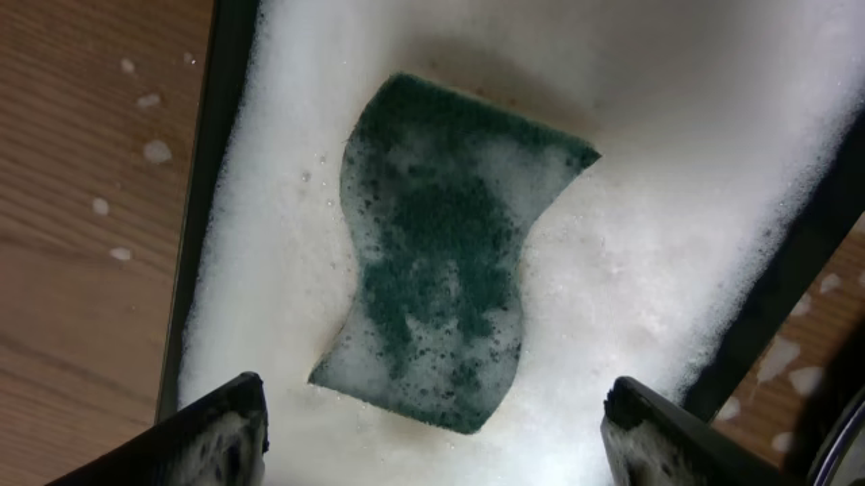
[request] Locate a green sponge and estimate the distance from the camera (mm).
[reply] (439, 263), 154 mm
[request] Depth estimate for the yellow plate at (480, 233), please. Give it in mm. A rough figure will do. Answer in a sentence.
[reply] I don't see any yellow plate in this image.
